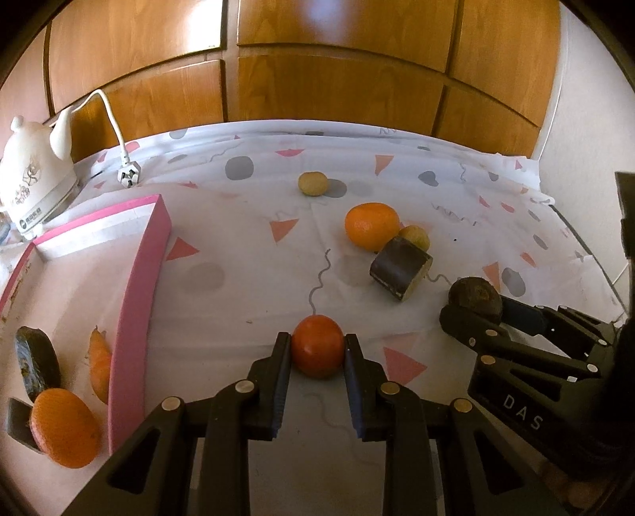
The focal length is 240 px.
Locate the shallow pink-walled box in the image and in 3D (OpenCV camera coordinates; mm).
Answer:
[136, 302], at (-92, 14, 101)

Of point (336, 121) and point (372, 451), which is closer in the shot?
point (372, 451)

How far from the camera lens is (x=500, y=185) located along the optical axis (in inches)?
11.36

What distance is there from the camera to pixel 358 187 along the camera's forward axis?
0.792 ft

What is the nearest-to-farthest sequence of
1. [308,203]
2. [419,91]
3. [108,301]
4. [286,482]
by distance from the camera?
[286,482] → [108,301] → [308,203] → [419,91]

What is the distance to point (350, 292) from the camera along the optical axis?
0.491 ft

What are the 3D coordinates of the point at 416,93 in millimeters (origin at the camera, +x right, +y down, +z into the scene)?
(181, -326, 316)

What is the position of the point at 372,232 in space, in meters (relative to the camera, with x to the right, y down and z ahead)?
(0.039, -0.030, 0.162)

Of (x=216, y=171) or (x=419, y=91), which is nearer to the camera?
(x=216, y=171)

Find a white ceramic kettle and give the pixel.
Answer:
(33, 175)

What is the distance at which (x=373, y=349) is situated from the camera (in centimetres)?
12.4

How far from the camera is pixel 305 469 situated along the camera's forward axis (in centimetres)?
8.0

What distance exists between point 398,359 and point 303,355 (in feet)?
0.17

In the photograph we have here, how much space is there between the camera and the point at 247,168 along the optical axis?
0.752ft

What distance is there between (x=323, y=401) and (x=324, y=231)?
127 mm

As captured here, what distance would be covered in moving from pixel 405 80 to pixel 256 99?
0.25 meters

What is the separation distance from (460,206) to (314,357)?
0.25m

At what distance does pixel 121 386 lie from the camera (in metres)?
0.07

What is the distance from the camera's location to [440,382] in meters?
0.11
